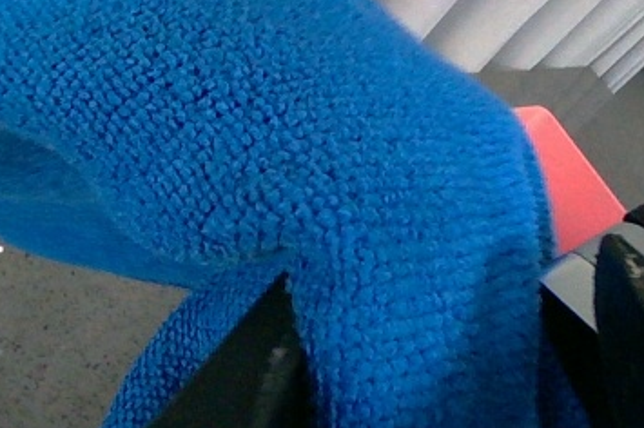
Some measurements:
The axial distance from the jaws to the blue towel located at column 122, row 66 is 0.9 cm.
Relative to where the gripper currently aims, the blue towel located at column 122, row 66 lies 4.5 cm left and 2.7 cm up.
